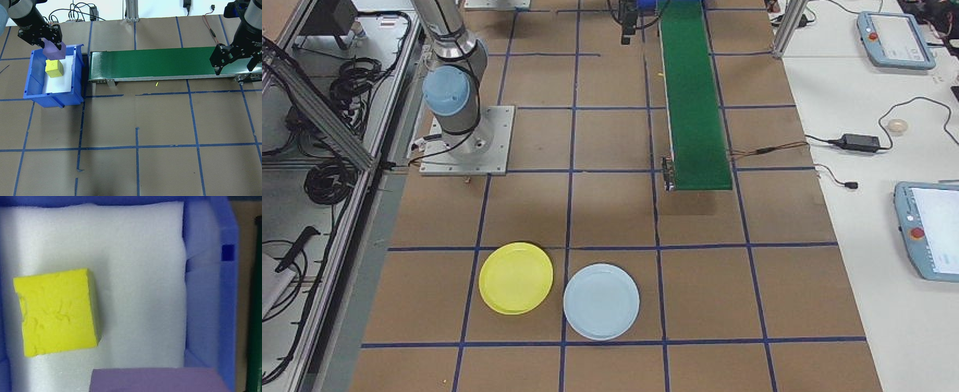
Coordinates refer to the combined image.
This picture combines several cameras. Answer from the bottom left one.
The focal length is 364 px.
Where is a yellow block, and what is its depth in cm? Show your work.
Location: (58, 311)
Edge pixels: (52, 273), (63, 351)
Apparent span = √((63 − 52)² + (351 − 273)²) = 79 px
Actual span ≈ 6.2 cm
Depth = focal length × actual span / apparent span = 364 × 6.2 / 79 = 28.6 cm
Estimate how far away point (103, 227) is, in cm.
33.4
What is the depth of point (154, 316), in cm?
34.7
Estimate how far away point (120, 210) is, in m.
0.333
